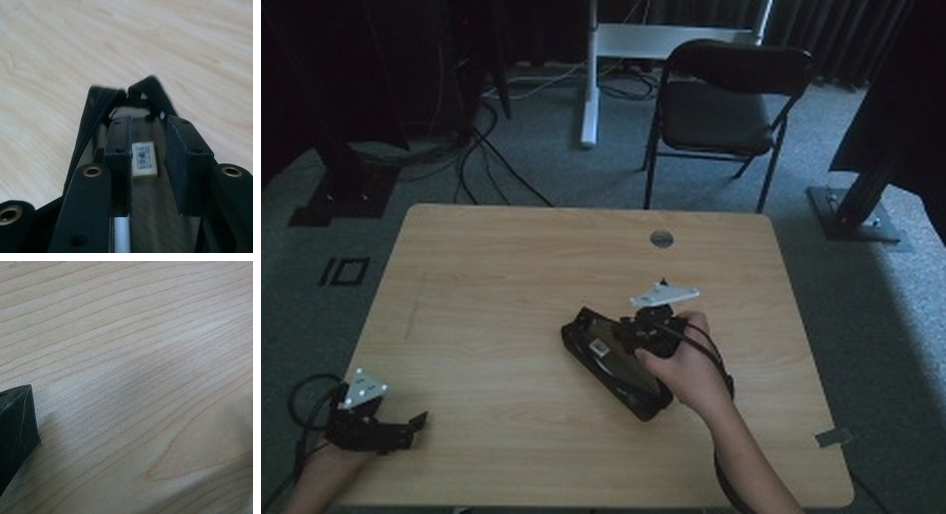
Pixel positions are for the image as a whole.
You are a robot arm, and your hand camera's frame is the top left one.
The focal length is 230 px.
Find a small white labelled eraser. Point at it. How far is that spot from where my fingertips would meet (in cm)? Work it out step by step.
Where the fingertips would meet: pixel (144, 139), depth: about 11.2 cm
Small white labelled eraser: pixel (144, 158), depth: about 21.9 cm
Forward = object depth - fingertip depth = 21.9 - 11.2 = 10.7 cm
Right of the fingertips: about 0.8 cm
Down from the fingertips: about 2.4 cm
Distance = sqrt(forward^2 + right^2 + down^2) = sqrt(10.7^2 + 0.8^2 + 2.4^2) = 11.0 cm
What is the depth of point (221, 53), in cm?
29.2
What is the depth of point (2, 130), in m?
0.26
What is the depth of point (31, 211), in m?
0.06
